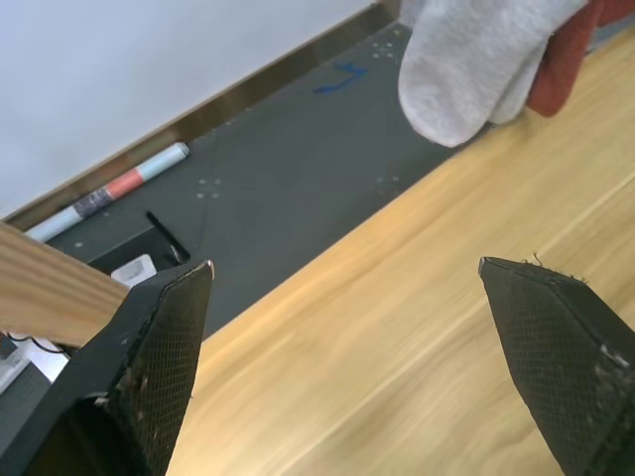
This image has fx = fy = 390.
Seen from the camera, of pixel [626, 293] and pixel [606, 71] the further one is pixel [606, 71].
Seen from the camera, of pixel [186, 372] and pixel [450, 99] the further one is pixel [450, 99].
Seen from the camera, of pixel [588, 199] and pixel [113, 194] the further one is pixel [113, 194].
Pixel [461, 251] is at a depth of 26.8 cm.
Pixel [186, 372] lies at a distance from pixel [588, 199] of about 29.8 cm.
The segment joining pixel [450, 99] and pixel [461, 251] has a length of 10.7 cm.
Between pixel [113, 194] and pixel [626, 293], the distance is 111.7 cm.
